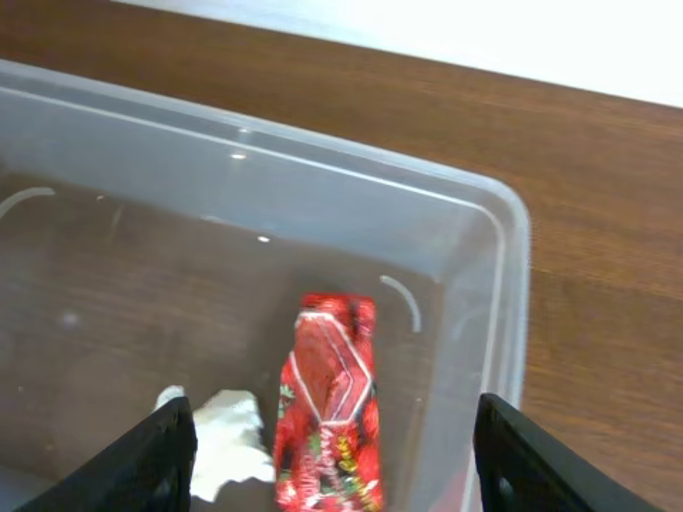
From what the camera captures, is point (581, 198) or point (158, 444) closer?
point (158, 444)

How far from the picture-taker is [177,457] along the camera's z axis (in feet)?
0.28

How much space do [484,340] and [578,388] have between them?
0.12 m

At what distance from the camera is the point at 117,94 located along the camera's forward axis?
222 millimetres

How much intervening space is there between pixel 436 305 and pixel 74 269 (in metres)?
0.22

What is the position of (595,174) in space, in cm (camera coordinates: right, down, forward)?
(17.2, -5.5, 31.1)

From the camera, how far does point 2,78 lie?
22.6cm

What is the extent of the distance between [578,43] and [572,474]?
31.0 centimetres

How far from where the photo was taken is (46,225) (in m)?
0.29

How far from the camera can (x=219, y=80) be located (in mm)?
335

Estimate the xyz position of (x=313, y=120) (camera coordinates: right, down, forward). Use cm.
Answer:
(-1.9, -9.5, 32.3)

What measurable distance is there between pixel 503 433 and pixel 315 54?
0.32 m

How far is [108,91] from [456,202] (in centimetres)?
17.4

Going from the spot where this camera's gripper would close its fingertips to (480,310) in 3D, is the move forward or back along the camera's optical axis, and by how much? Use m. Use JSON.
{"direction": "forward", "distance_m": 0.109}

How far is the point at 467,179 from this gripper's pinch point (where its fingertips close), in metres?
0.13

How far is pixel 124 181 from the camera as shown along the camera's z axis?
0.937 ft

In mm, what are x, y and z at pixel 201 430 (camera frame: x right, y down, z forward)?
(-64, 80, 210)

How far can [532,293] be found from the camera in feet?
0.92

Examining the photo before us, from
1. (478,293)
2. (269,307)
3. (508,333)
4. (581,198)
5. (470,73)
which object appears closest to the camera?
(508,333)

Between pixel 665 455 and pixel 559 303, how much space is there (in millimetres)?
96

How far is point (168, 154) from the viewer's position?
0.25m

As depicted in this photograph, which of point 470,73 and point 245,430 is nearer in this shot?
point 245,430

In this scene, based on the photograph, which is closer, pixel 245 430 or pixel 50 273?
pixel 245 430

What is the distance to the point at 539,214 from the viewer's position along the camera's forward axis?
0.30 m

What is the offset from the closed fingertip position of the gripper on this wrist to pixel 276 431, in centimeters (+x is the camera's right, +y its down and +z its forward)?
(-3.0, 5.3, 13.2)

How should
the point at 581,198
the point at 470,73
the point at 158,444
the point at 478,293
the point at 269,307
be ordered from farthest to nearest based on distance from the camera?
the point at 470,73 > the point at 581,198 > the point at 269,307 > the point at 478,293 > the point at 158,444

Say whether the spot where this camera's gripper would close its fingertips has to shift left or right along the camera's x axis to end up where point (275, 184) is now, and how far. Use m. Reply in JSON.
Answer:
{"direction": "left", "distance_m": 0.034}
